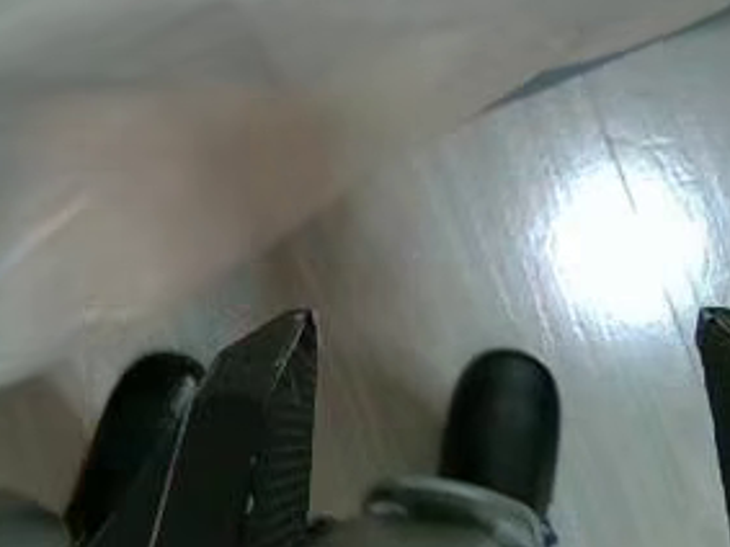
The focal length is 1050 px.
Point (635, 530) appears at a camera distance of 64 centimetres.
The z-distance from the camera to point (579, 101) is 65 centimetres.
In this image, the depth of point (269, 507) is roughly 9 centimetres.
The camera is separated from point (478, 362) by 66 centimetres.
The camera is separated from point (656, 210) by 64 centimetres.
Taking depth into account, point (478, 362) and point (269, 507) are 58 centimetres apart.
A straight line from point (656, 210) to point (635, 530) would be 20 centimetres long.
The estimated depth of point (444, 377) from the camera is 66 centimetres.
